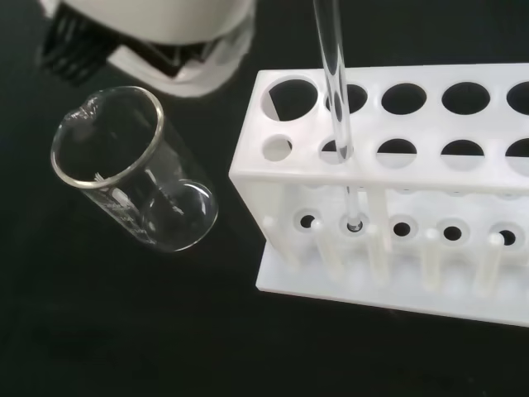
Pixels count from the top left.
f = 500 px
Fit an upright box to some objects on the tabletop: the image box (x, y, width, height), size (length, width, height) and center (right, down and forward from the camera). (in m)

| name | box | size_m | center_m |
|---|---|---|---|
| clear glass beaker | [51, 87, 167, 164] | [0.067, 0.065, 0.096] | [-0.077, -0.012, 0.321] |

